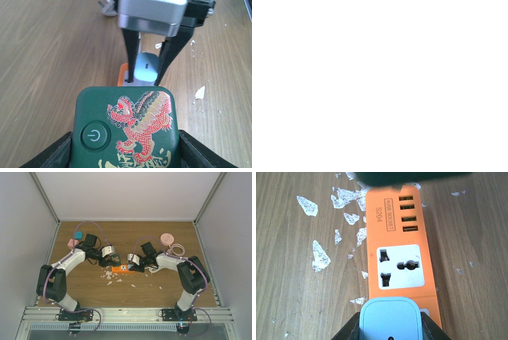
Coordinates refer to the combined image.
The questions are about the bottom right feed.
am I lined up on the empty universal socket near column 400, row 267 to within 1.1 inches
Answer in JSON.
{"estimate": true}
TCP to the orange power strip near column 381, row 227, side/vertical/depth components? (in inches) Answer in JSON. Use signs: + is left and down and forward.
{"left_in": 0.3, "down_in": -1.6, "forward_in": 2.5}
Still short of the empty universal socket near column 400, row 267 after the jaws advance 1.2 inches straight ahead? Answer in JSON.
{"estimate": true}
